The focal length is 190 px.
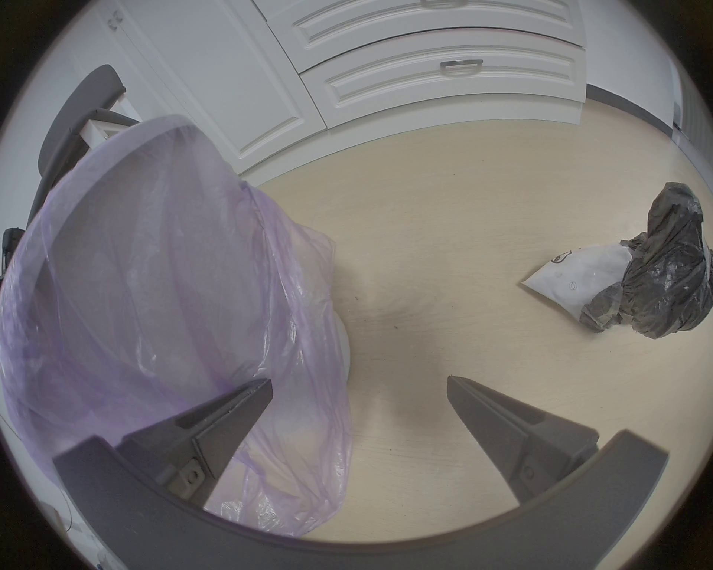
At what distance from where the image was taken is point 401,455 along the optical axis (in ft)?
0.486

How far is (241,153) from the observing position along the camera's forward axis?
545mm

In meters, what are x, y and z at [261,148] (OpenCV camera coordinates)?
(-0.326, -0.471, 0.532)

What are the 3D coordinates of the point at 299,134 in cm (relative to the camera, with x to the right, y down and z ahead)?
(-17.7, -47.2, 49.3)

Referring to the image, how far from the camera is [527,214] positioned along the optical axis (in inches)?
8.41

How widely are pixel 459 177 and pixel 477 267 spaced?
0.648 feet

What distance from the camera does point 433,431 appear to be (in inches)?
5.92

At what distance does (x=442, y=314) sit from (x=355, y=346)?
4.26 inches

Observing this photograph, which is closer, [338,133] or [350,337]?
[350,337]

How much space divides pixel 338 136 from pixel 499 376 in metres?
0.682

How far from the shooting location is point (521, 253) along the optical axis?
0.195 meters

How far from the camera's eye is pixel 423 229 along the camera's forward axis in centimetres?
27.1

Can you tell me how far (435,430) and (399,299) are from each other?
14.9 centimetres

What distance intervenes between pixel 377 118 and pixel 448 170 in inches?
12.04

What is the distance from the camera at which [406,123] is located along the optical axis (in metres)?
0.443

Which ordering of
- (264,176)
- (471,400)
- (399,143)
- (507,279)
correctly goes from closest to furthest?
1. (471,400)
2. (507,279)
3. (399,143)
4. (264,176)

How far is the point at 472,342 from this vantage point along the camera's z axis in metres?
0.177

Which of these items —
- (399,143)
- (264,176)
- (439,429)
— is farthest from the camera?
(264,176)

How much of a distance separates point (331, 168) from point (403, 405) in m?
0.570

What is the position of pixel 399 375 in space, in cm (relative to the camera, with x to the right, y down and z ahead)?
(4.6, 9.5, 19.0)

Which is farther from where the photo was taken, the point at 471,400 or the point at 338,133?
the point at 338,133

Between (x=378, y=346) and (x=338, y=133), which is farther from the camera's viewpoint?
(x=338, y=133)

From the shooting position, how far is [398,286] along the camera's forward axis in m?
0.242
